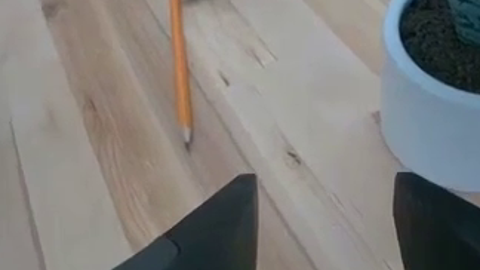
Q1. how much further forward from the gripper tips to the white pot at (471, 140)
Answer in inches.
A1. That'd be 4.0 inches.

Q2. lateral offset of the white pot at (471, 140) from the end effector's fingertips. Answer in inches.
A2. I'd say 2.9 inches right.

Q3. how far left or right do the fingers have to go to be in line with the pencil at (181, 67)
Answer in inches.
A3. About 3.2 inches left.

Q4. Along the approach axis, how far is the pencil at (181, 67) ahead of the jaws? Answer in inches.
A4. I'd say 8.7 inches.

